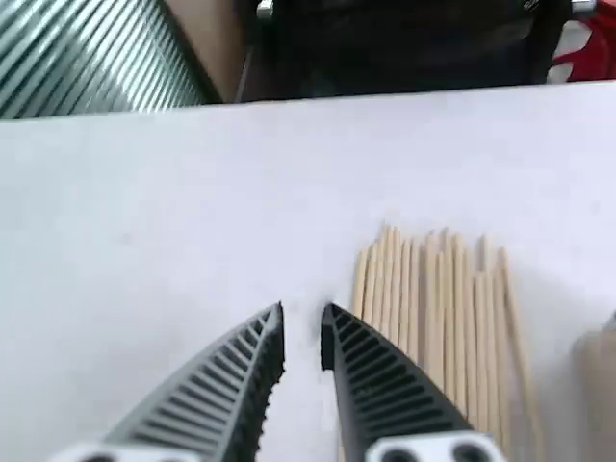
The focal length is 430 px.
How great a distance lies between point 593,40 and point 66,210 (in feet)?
4.011

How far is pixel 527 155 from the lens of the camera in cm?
34.1

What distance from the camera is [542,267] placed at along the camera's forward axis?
11.33 inches

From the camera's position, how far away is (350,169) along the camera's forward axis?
1.176ft

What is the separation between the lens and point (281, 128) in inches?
15.68

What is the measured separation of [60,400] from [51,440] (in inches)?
0.94

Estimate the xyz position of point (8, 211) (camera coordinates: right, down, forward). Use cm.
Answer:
(-27.0, -1.8, 39.1)

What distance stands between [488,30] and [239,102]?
646 mm

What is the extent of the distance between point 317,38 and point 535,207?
498mm

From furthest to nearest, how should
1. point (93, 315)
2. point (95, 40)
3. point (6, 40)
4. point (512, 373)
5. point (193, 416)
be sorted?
1. point (95, 40)
2. point (6, 40)
3. point (93, 315)
4. point (512, 373)
5. point (193, 416)

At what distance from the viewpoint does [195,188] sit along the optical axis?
0.373 metres

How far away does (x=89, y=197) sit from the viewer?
0.385 metres

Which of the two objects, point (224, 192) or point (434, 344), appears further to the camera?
point (224, 192)

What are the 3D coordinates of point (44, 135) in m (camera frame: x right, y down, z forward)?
(-0.269, -0.098, 0.445)

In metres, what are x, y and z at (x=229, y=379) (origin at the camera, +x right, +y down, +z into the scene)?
(-0.018, 0.033, 0.096)

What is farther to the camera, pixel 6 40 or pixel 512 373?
pixel 6 40

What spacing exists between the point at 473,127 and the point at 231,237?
220 millimetres

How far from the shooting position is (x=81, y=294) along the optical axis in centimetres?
32.9

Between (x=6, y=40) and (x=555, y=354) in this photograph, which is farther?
(x=6, y=40)

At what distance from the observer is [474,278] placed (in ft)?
0.953

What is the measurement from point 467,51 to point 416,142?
39.3 cm

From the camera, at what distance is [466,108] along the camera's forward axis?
1.246ft

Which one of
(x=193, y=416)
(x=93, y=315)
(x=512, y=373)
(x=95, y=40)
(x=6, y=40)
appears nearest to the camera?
(x=193, y=416)
